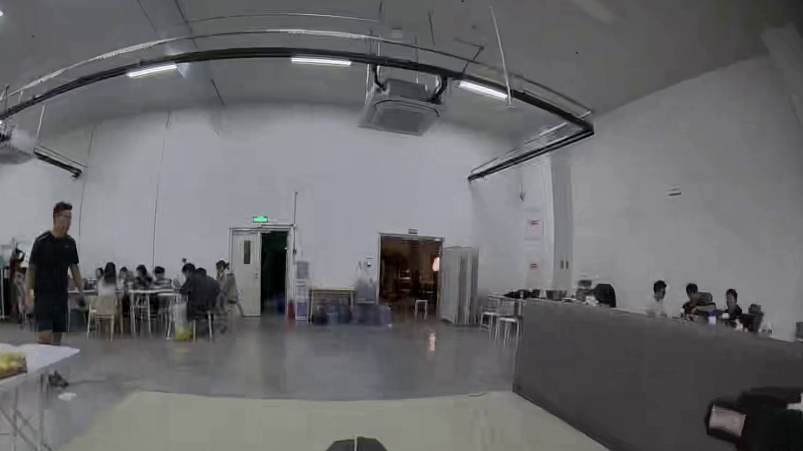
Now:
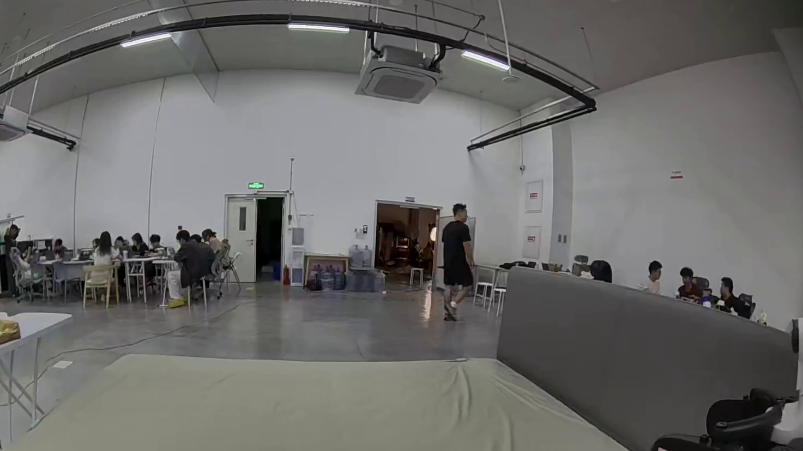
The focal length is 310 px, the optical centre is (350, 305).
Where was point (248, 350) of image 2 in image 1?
[255, 385]
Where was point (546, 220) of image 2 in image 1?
[548, 247]
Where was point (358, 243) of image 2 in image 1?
[363, 276]
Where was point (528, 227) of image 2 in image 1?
[530, 255]
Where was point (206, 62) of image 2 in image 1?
[211, 94]
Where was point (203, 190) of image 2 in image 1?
[207, 222]
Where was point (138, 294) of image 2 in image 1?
[143, 325]
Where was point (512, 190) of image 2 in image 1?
[513, 219]
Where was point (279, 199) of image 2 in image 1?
[284, 232]
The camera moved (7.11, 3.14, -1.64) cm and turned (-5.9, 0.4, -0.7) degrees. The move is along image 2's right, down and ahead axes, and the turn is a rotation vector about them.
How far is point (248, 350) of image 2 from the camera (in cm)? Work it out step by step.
In image 1: (255, 385)
Lens distortion: small
Without the rotation = (255, 385) rotated by (5.9, -0.4, 0.7) degrees = (254, 351)
Shift in x = 254 − 248 = 6 px, too small to triangulate
Depth by eye ≈ 292.9 cm
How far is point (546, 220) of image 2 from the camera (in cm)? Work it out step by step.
In image 1: (548, 247)
Lens distortion: too large to triangulate
Depth by eye ≈ 655.5 cm
